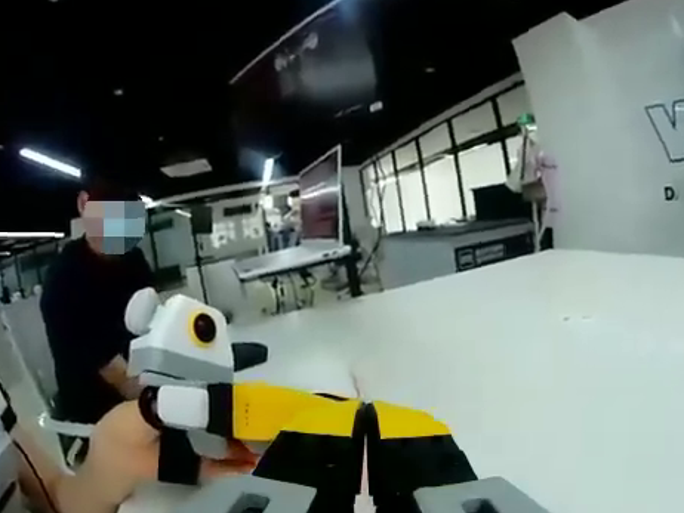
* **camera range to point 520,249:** 269.2 centimetres
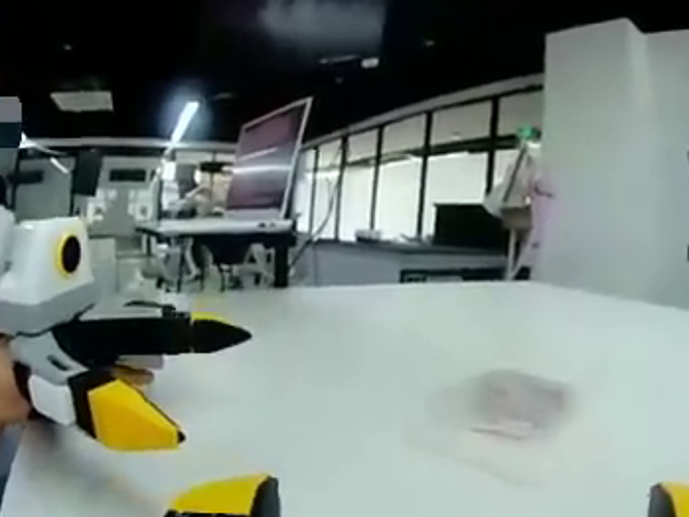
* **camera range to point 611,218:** 262.5 centimetres
